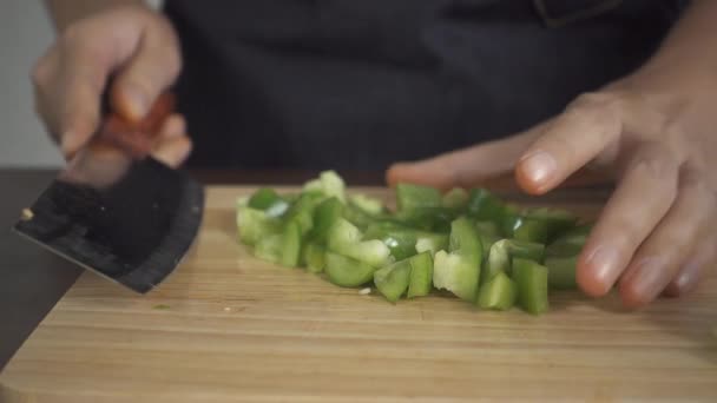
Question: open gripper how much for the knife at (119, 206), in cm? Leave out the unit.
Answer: 7.6

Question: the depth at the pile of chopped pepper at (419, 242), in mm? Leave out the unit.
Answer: 583

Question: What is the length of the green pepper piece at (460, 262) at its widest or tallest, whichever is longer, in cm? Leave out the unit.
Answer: 3.7

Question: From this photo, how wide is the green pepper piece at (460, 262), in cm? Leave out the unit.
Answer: 2.2

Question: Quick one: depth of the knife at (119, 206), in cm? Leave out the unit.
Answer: 61.0

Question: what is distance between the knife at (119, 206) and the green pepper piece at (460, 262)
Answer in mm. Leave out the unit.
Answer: 183

